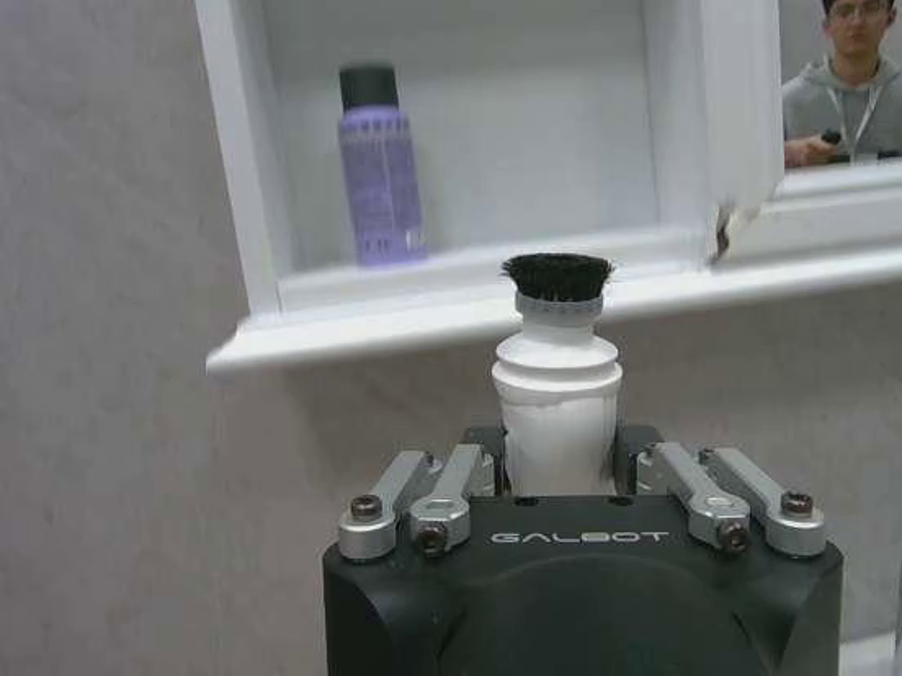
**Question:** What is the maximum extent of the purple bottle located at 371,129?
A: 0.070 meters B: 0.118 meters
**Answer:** B

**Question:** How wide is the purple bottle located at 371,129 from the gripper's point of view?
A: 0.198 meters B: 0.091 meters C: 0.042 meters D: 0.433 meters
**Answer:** C

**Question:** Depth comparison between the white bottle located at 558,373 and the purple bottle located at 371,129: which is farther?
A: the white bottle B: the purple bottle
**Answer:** B

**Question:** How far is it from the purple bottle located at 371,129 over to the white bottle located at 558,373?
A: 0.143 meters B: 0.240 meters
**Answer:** B

